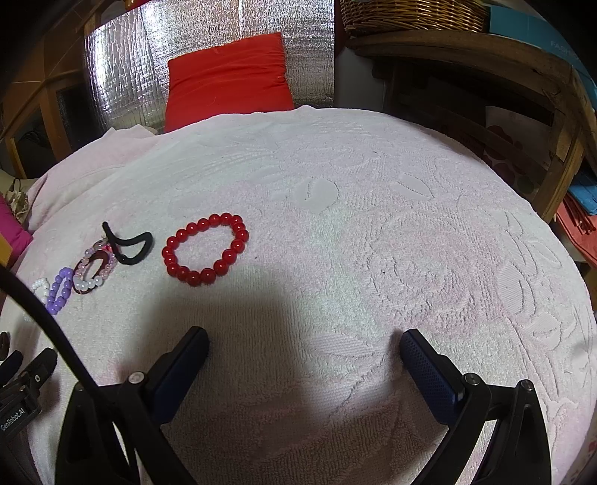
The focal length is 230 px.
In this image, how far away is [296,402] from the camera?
0.294 feet

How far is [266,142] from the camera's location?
0.942 feet

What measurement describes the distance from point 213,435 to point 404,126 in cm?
52.7

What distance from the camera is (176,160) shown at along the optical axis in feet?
0.920

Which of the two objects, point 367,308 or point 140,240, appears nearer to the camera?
point 367,308

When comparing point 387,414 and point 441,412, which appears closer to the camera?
point 441,412

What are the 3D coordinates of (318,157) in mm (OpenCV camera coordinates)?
(18, -120, 244)

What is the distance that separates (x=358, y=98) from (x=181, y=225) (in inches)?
36.77

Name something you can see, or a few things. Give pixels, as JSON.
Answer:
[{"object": "red bracelet", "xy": [205, 249]}]

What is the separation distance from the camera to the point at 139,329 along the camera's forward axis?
111 millimetres

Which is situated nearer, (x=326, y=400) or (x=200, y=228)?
(x=326, y=400)

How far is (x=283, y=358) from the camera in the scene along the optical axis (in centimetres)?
10.4

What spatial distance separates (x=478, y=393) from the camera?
5.0 cm

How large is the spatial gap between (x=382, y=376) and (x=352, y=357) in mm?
18

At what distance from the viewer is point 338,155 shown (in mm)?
250

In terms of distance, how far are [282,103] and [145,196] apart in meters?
0.540

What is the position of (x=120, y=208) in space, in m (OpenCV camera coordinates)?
(-0.216, -0.064, 0.204)

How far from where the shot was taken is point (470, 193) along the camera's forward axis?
209 millimetres
